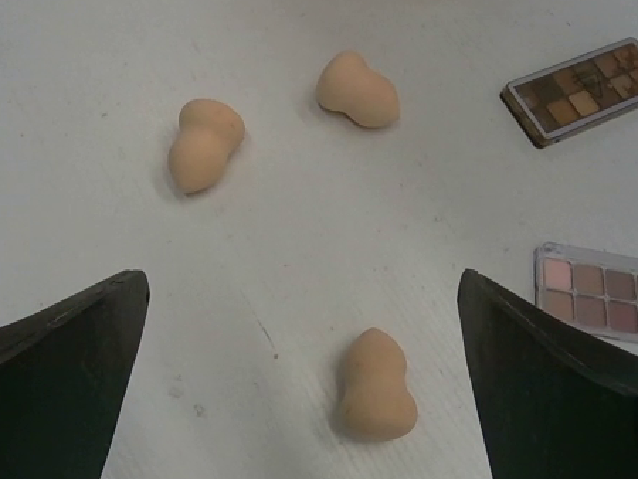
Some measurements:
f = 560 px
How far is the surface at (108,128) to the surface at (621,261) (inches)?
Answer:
From the surface at (108,128) to the surface at (621,261) it is 13.2in.
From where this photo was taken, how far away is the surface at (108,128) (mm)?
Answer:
The camera sees the surface at (108,128) at a depth of 343mm.
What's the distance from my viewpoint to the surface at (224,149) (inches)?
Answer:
The camera sees the surface at (224,149) at a depth of 12.6in.
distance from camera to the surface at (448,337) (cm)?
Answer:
The surface at (448,337) lies at roughly 32.1cm from the camera.
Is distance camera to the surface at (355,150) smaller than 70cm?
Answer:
Yes
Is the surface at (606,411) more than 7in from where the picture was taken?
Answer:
No
